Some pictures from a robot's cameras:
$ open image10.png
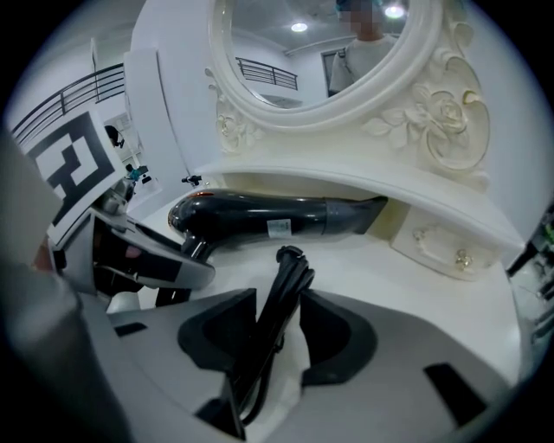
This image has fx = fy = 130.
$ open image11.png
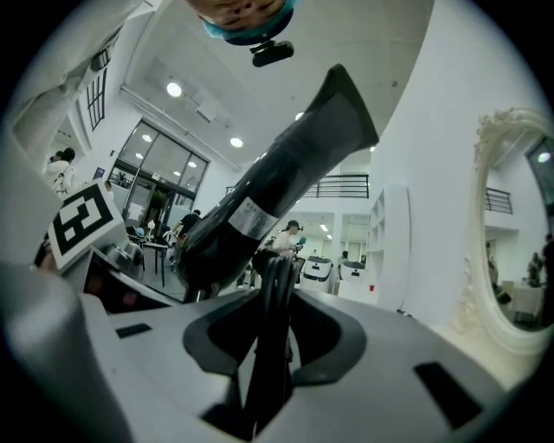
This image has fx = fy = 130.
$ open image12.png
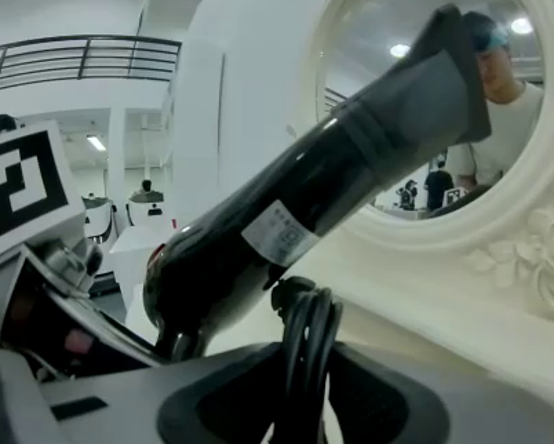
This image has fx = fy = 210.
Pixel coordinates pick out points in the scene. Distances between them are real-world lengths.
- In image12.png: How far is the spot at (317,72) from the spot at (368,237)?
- 414 mm
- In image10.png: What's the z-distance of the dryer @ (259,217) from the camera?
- 137 mm
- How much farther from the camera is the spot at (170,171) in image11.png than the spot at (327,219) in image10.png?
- 4097 mm
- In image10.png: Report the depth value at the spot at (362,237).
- 170 mm
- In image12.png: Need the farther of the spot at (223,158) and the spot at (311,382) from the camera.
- the spot at (223,158)
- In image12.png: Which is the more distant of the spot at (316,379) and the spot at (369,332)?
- the spot at (369,332)
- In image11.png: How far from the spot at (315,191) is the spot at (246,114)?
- 3394 mm
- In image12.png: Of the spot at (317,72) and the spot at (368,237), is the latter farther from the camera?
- no
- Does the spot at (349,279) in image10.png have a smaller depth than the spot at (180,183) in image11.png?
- yes
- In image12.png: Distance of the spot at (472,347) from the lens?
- 122 mm
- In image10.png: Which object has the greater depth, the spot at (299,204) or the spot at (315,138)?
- the spot at (315,138)
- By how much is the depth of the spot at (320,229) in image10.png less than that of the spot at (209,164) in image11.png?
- 5152 mm
